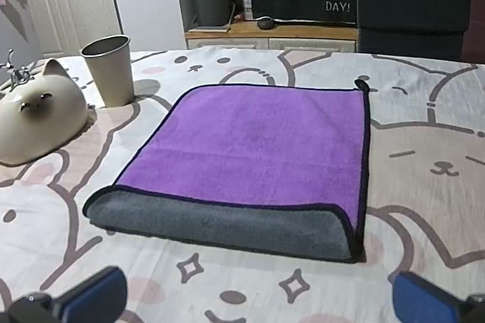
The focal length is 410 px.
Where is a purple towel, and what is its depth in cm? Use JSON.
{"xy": [259, 168], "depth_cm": 48.8}
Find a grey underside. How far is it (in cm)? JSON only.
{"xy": [299, 233], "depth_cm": 38.9}
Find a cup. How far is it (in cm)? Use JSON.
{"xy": [108, 58], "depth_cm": 58.3}
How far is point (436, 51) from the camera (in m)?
1.257
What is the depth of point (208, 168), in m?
0.496
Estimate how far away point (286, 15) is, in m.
2.211
